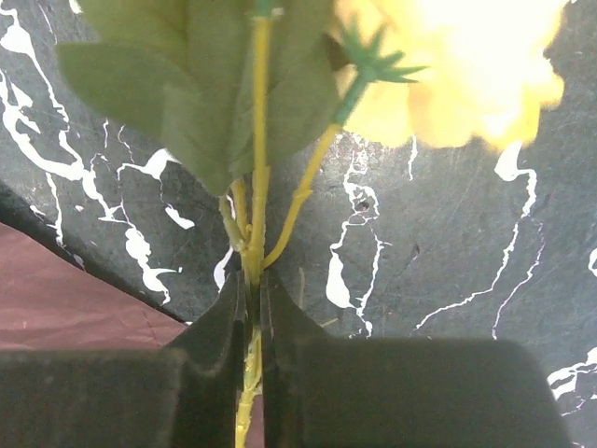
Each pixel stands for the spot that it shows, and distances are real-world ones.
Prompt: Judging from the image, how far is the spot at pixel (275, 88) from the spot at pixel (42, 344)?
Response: 14.1 centimetres

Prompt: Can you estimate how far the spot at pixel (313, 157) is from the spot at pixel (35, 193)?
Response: 9.1 centimetres

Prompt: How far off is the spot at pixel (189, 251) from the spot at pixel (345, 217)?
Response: 5.6 centimetres

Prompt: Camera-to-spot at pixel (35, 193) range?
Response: 12.3 centimetres

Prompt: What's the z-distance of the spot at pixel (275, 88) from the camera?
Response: 10.5 centimetres

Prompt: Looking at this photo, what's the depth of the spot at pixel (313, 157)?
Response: 12.8 centimetres

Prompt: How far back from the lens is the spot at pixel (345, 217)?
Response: 14.1 centimetres

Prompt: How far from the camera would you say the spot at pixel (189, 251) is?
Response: 14.1 centimetres

